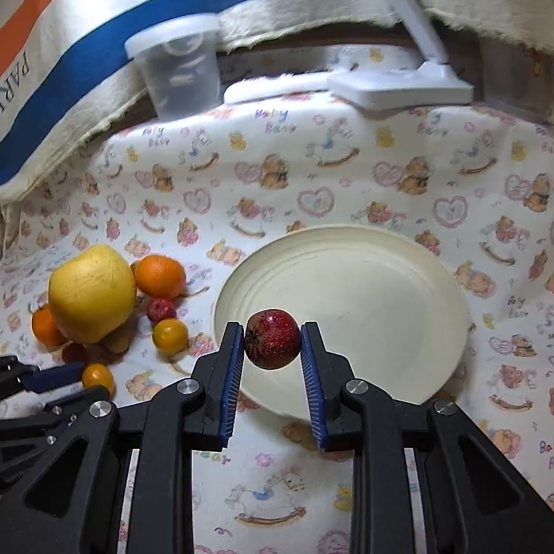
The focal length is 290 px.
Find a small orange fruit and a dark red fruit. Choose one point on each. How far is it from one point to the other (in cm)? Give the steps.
Small orange fruit: at (161, 276), depth ≈ 24.7 cm
Dark red fruit: at (272, 334), depth ≈ 11.3 cm
Difference in the image plane ≈ 9.9 cm
Depth difference = 24.7 − 11.3 = 13.4 cm
Total distance = √(difference in the image plane² + depth difference²) = √(9.9² + 13.4²) = 16.7 cm
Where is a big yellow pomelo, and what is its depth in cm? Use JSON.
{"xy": [92, 291], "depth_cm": 19.3}
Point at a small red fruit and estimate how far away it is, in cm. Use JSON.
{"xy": [161, 308], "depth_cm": 23.9}
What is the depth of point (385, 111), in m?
0.204
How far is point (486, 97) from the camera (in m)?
0.200
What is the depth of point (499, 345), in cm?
19.3
